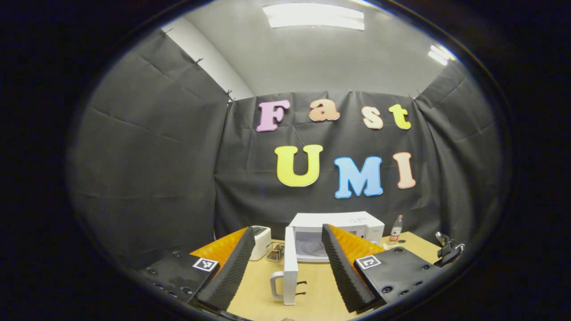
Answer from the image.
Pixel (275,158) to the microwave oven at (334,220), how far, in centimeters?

65.2 cm

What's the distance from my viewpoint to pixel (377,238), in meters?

0.457 m

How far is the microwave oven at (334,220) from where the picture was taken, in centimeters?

63.9 cm

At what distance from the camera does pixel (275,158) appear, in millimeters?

1070 mm

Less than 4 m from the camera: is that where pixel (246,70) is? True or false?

true

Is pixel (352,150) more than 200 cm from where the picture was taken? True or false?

false

